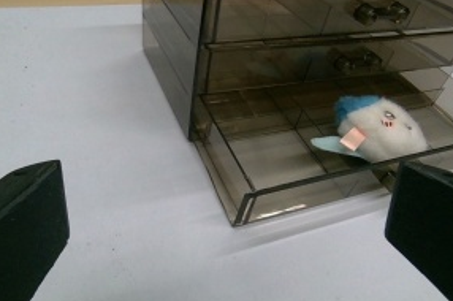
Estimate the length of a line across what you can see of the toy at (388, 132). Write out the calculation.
Actual size ≈ 5.6 cm
Endpoints: (336, 119), (425, 141)
Size in pixels = √((425 - 336)² + (141 - 119)²) = 92 px
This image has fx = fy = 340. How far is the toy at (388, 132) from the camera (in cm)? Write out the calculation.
Distance = focal length × actual size / size in pixels = 340 × 5.6 / 92 = 20.7 cm
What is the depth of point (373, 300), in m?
0.17
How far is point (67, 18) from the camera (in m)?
0.34
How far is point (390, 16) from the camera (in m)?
0.21
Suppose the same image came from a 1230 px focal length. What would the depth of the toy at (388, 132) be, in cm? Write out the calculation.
Distance = focal length × actual size / size in pixels = 1230 × 5.6 / 92 = 74.9 cm
